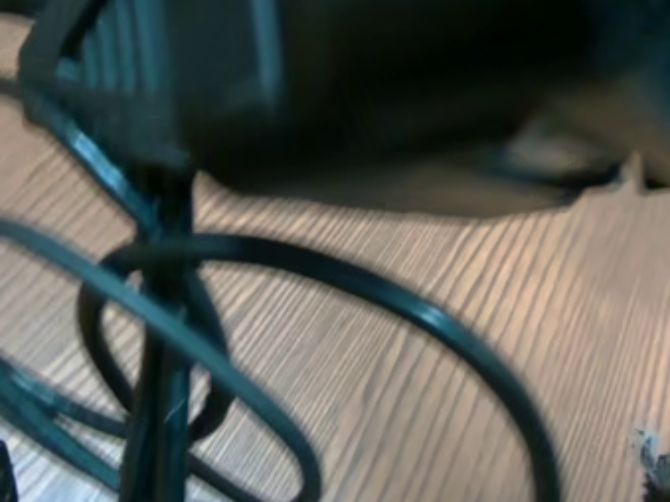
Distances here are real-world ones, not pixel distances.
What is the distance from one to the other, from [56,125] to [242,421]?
287 mm

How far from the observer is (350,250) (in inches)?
17.60

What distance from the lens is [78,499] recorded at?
1.084ft

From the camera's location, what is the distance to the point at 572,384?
0.402 metres

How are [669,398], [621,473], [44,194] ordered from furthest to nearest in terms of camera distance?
[44,194], [669,398], [621,473]

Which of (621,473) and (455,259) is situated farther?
(455,259)

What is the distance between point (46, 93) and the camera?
0.102 m

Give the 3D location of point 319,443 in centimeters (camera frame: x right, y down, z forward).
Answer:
(-0.9, 10.9, 36.2)

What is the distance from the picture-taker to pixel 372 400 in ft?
1.252

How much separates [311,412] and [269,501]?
0.183 ft

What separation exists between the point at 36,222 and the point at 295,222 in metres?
0.174

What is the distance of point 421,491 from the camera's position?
0.352m

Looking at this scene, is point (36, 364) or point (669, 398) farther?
point (669, 398)

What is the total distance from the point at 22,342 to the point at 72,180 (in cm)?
13.0

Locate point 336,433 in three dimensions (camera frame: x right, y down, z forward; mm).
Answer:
(1, 104, 367)

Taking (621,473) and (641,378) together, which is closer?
(621,473)

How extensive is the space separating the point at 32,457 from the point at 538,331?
31.2 centimetres

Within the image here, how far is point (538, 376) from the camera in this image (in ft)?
1.322

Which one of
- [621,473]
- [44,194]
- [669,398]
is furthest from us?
[44,194]

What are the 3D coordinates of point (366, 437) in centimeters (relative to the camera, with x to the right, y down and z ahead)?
(1.8, 10.7, 36.7)

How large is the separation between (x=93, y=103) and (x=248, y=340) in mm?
313

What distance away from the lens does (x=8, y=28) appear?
1.803ft

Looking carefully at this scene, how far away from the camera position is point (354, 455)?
1.183 feet
